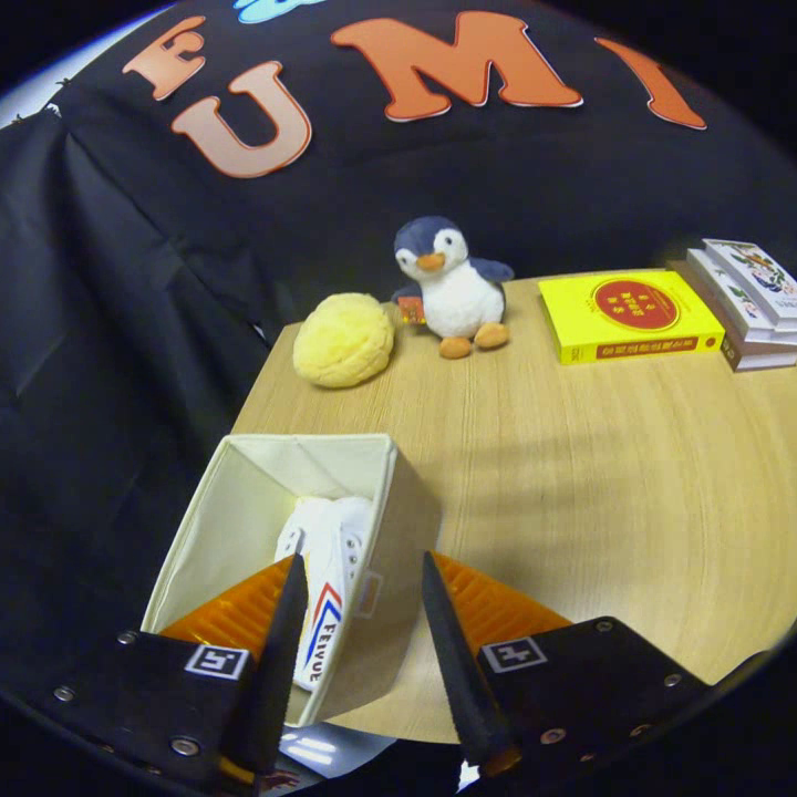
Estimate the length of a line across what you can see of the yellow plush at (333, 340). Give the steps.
Real span ~ 14.7 cm
Edge pixels: (296, 340), (393, 340)
Apparent span = 393 - 296 = 97 px
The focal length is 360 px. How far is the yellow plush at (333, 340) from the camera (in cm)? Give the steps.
Distance = focal length * real span / apparent span = 360 * 14.7 / 97 = 54.6 cm
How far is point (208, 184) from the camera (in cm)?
64.7
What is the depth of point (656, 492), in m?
0.277
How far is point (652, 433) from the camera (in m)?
0.317
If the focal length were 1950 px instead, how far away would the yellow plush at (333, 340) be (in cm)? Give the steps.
Distance = focal length * real span / apparent span = 1950 * 14.7 / 97 = 295.5 cm
